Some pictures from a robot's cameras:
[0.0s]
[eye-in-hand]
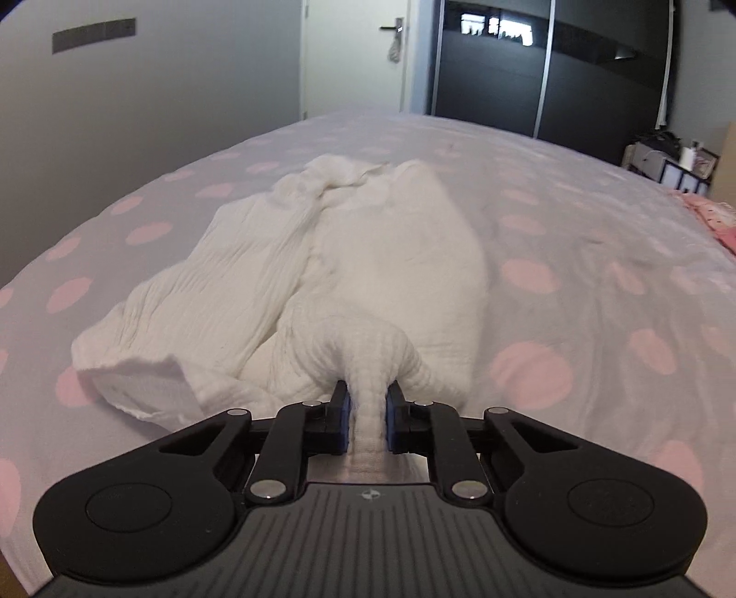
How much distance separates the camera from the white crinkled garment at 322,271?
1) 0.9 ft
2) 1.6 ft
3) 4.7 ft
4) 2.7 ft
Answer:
1)
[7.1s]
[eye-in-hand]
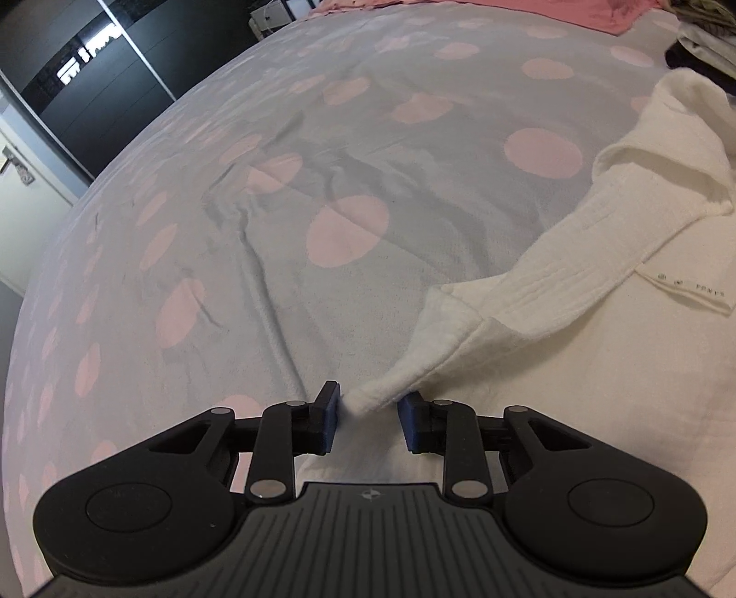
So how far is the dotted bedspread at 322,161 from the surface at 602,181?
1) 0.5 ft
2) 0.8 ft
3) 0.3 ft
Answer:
2)
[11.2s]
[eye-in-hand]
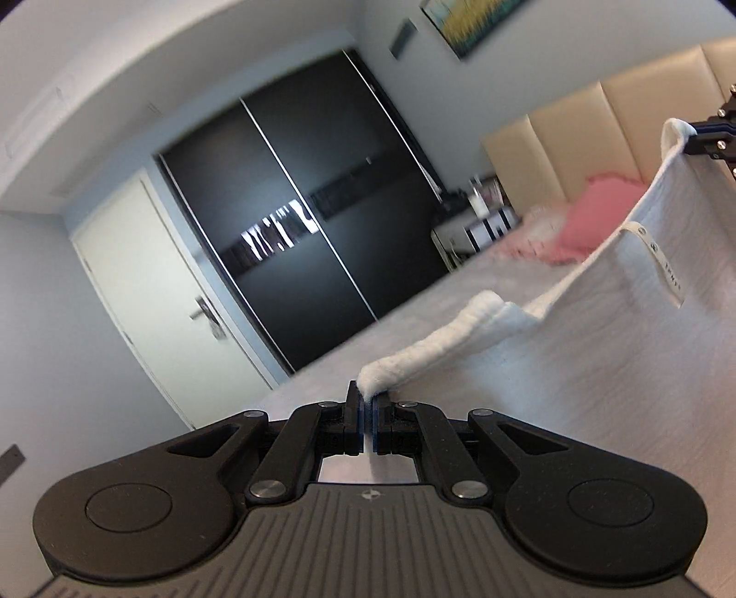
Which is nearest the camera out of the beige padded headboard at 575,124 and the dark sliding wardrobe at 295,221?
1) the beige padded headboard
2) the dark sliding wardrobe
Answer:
1)
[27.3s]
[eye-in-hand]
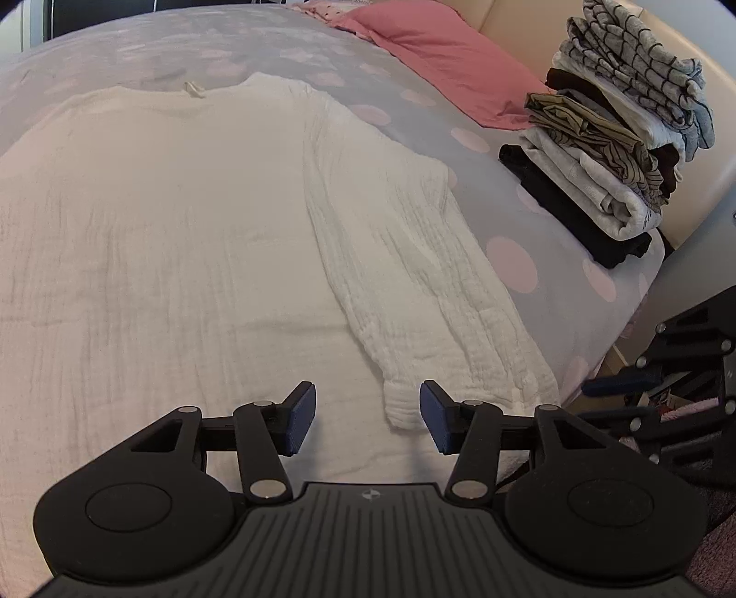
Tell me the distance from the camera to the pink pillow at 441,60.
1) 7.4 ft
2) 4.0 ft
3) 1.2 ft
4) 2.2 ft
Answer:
4)
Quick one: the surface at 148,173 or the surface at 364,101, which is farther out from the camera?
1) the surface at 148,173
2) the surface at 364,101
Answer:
2)
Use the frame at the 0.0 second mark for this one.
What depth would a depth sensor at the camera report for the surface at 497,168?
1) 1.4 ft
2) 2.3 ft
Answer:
2)
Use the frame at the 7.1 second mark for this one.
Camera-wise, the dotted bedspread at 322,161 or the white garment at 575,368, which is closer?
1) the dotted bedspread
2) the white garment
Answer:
2)
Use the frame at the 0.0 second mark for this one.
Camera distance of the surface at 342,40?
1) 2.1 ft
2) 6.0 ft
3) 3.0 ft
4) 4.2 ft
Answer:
2)
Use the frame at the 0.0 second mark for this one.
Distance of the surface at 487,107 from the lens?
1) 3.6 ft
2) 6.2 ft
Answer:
2)
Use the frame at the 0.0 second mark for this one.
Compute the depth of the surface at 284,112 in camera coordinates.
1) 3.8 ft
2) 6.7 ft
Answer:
2)
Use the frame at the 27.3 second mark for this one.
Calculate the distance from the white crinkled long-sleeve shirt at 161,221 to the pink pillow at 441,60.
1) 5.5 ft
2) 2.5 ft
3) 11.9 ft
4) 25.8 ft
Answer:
2)
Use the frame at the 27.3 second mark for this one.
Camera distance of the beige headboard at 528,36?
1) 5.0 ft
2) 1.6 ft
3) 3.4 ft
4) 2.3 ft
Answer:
4)
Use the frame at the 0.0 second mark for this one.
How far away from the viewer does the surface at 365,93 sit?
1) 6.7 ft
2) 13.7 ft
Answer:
1)
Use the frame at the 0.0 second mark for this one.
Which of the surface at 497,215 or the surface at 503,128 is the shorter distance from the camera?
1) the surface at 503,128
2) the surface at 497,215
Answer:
2)
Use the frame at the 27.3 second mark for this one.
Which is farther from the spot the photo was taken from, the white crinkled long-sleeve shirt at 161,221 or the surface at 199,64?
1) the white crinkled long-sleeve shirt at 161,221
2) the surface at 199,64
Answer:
2)
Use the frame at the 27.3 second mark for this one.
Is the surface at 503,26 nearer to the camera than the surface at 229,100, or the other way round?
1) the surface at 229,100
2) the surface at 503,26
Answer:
1)
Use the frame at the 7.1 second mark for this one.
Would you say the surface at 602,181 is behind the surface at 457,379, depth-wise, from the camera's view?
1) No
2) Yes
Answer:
2)
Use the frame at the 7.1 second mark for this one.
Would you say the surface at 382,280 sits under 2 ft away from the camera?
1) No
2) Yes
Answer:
2)
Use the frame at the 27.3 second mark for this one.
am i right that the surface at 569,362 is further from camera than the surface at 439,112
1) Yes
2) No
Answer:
2)
